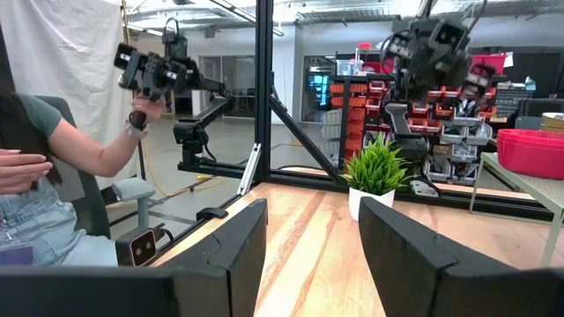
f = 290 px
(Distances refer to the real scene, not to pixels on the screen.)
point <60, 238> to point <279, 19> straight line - 15.3 feet
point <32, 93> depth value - 6.3 feet
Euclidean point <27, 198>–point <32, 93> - 5.8 feet
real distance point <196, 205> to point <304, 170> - 7.2 feet
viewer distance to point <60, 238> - 2.4 feet
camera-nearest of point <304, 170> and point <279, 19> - point <304, 170>
